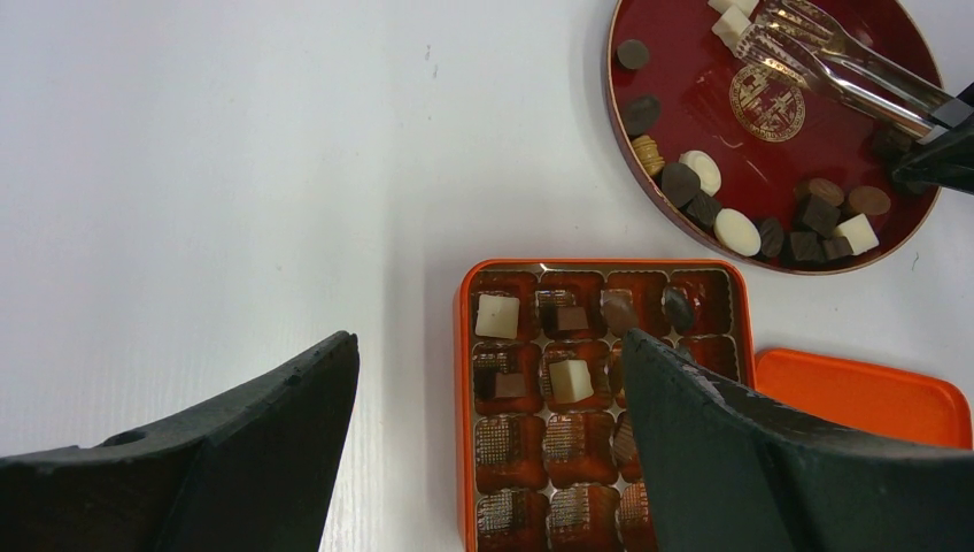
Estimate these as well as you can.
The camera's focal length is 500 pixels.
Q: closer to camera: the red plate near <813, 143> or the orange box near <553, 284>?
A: The orange box.
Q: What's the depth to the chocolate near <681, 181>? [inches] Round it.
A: ~14 in.
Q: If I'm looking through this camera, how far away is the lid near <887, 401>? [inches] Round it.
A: ~15 in.
